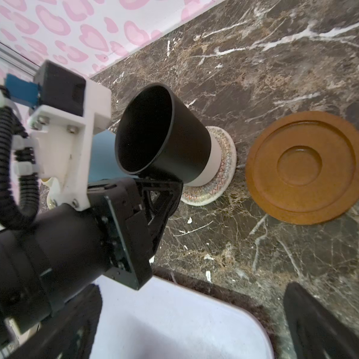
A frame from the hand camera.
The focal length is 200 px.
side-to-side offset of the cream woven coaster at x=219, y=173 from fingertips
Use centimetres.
4 centimetres to the right
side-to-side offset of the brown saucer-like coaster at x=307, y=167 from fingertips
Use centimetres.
12 centimetres to the right
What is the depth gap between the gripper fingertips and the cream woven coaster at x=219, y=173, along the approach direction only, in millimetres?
170 millimetres
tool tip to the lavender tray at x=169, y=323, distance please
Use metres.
0.20 metres
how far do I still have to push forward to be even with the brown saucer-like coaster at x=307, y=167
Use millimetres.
120 millimetres
